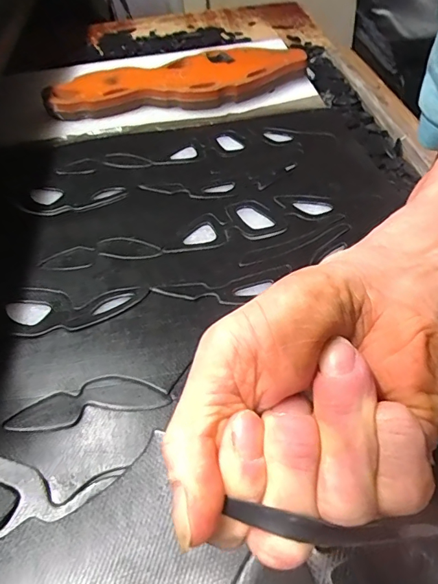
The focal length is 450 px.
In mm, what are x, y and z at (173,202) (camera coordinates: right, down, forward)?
(-42, -83, 412)

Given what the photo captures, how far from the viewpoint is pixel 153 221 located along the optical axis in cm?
39.4

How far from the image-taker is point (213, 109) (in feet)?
1.731

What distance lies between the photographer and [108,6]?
105.8cm

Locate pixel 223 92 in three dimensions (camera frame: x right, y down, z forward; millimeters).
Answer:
(5, -233, 523)

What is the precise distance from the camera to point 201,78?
0.535 meters

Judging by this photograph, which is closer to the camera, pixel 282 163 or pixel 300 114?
pixel 282 163

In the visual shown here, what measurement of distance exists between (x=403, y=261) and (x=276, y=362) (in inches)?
3.29

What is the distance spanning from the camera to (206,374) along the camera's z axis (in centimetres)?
14.4

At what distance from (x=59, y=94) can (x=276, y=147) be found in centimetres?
28.5

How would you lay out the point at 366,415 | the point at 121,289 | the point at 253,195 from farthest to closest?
1. the point at 253,195
2. the point at 121,289
3. the point at 366,415

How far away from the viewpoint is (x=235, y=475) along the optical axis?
0.437 feet

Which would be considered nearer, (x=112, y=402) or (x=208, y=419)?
(x=208, y=419)

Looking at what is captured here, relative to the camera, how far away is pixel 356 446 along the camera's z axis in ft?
0.433

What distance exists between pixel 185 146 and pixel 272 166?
106mm

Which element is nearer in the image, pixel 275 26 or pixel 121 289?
pixel 121 289

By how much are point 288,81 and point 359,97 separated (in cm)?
10.1

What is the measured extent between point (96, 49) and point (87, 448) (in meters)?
0.733

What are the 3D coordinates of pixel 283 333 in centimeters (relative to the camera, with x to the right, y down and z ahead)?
(2.1, 1.4, 14.5)

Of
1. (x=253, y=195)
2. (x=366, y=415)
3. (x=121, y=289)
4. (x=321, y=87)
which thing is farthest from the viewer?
(x=321, y=87)

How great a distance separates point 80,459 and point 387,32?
72.50 inches

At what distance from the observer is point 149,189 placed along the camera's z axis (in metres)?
0.430

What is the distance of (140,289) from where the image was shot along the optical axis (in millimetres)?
343
